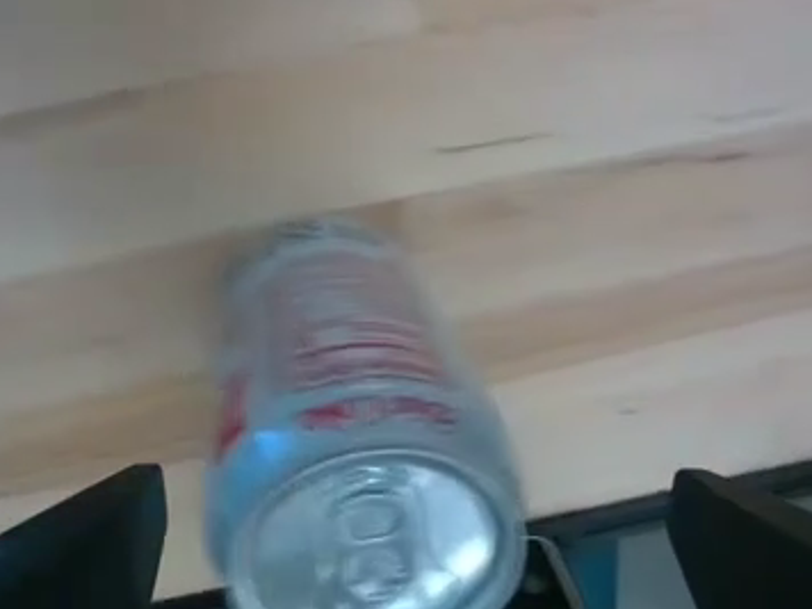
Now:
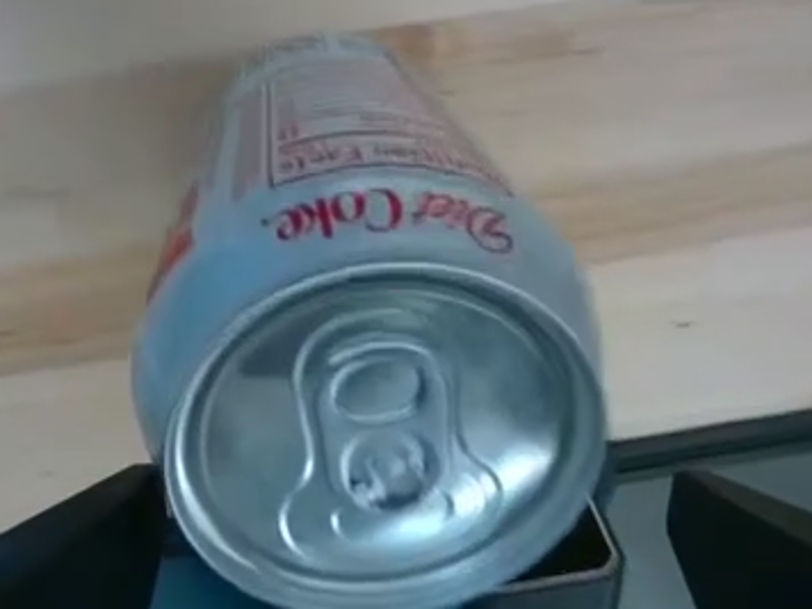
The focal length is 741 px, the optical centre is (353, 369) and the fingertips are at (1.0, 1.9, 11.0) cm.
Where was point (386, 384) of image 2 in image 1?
[376, 519]
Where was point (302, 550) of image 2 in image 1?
out of view
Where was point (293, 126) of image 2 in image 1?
[304, 336]
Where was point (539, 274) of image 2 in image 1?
[473, 446]
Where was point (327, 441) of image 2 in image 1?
[337, 558]
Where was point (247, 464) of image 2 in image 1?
[284, 576]
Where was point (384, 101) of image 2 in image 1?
[367, 307]
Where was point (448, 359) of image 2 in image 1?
[416, 501]
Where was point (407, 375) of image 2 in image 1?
[390, 512]
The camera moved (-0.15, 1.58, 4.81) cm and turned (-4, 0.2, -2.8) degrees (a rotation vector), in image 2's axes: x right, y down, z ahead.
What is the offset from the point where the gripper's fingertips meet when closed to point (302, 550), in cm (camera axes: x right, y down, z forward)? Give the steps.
Match in image 1: out of view, so can't triangulate
Depth ≈ 10.2 cm
Right of the camera = (x − centre x) × depth ÷ focal length = (302 − 353) × 10.2 ÷ 741 = -0.7 cm
Down from the camera = (y − centre y) × depth ÷ focal length = (550 − 369) × 10.2 ÷ 741 = 2.5 cm
Offset = (right, down, depth) − fingertips = (-0.7, 2.5, 10.2) − (1.0, 1.9, 11.0) = (-1.7, 0.6, -0.8) cm
Between the fingers? yes
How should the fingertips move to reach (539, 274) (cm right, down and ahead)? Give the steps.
Match in image 1: (473, 446)
Lens distortion: small
Corrected for the turn = (473, 446) rotated by (4, -0.2, 2.8) degrees = (467, 400)
Parallax in y = 400 − 274 = 126 px
Pixels from centre = 400 − 369 = 31 px
Depth = (focal length × move down − pixels from centre × move ahead) ÷ parallax = (741 × 1.58 − 31 × 4.81) ÷ 126 = (1170.78 − 149.11) ÷ 126 = 1021.67 ÷ 126 = 8.1 cm
Right of the camera = (x − centre x) × depth ÷ focal length = (539 − 353) × 8.1 ÷ 741 = 2.0 cm
Down from the camera = (y − centre y) × depth ÷ focal length = (274 − 369) × 8.1 ÷ 741 = -1.0 cm
Offset = (right, down, depth) − fingertips = (2.0, -1.0, 8.1) − (1.0, 1.9, 11.0) = (1.0, -2.9, -2.9) cm
Between the fingers? no
